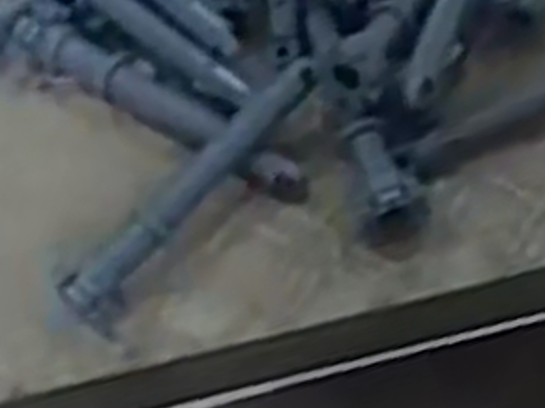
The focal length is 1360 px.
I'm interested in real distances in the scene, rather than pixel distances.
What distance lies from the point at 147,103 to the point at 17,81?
0.142 feet

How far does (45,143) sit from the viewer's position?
0.409 metres

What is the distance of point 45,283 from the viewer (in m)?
0.379

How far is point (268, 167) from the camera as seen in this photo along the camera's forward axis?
388mm

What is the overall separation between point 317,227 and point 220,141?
0.037 meters

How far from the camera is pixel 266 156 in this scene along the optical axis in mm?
390

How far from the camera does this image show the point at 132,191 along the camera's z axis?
0.397 metres

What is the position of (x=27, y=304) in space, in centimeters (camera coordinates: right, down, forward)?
(-6.6, 2.7, 37.7)

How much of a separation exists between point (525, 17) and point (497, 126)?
0.040m

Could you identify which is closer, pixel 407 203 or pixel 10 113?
pixel 407 203

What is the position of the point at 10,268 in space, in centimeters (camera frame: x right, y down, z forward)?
(-7.2, 1.8, 38.3)

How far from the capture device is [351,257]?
38.4 cm

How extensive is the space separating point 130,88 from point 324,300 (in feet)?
0.284

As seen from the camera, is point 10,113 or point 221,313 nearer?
point 221,313

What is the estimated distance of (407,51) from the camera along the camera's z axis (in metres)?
0.384

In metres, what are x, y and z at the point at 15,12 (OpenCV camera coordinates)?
(-0.076, -0.057, 0.409)

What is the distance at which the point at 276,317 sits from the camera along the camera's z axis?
0.371 meters

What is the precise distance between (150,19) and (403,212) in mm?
97

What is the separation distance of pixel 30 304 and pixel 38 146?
5.4 centimetres

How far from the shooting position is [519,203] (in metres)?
0.389
